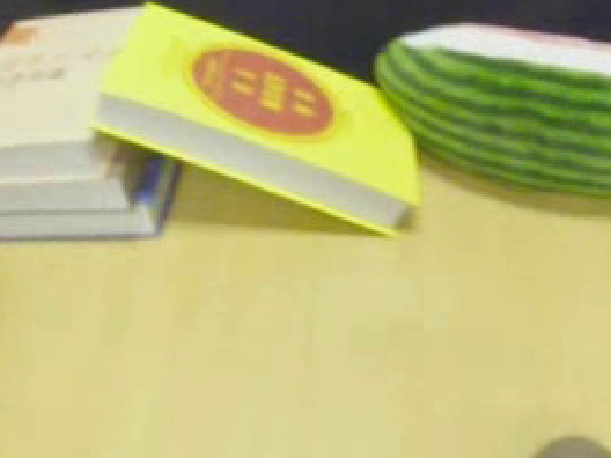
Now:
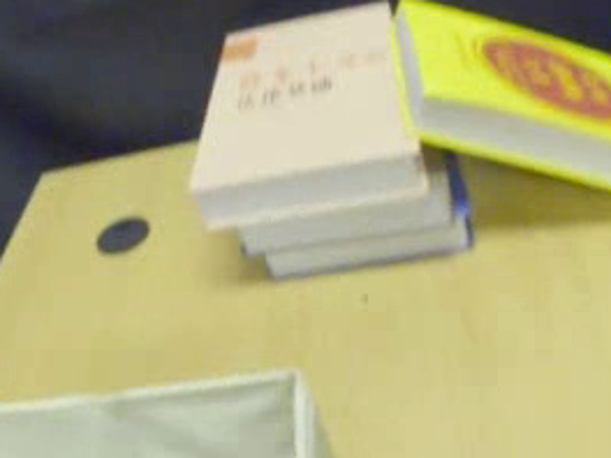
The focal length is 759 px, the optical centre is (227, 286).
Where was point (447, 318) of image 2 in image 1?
[102, 292]
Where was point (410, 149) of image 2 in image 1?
[88, 138]
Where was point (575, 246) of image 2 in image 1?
[253, 248]
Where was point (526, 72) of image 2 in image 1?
[230, 81]
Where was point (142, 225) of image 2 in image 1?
out of view
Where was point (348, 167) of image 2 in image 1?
[33, 148]
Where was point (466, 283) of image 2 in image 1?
[140, 267]
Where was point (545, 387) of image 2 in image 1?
[153, 363]
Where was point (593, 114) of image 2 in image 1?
[281, 127]
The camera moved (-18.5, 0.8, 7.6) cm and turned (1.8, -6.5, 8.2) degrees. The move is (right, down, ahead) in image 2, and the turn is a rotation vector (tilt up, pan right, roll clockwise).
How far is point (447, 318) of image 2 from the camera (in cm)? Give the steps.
Match in image 1: (102, 292)
Lens distortion: too large to triangulate
Estimated depth ≈ 52.6 cm
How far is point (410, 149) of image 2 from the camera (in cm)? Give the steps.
Match in image 1: (88, 138)
Lens distortion: too large to triangulate
Estimated depth ≈ 48.7 cm
